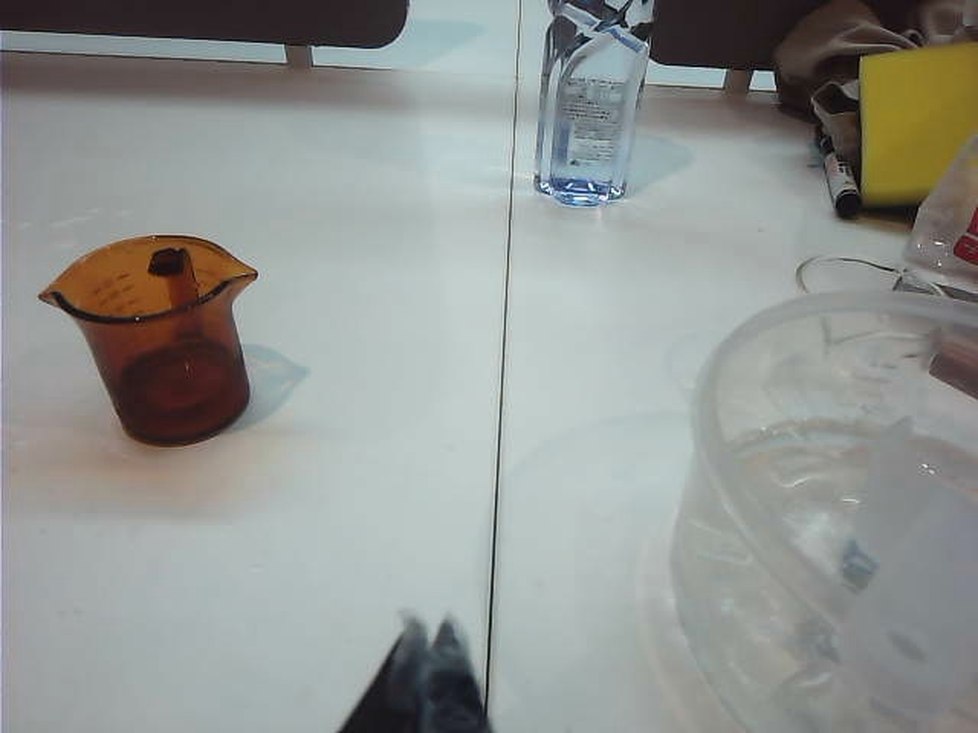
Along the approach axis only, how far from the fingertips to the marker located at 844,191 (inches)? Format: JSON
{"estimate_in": 14.5}

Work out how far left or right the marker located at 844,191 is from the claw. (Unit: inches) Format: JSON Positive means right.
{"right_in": 8.5}

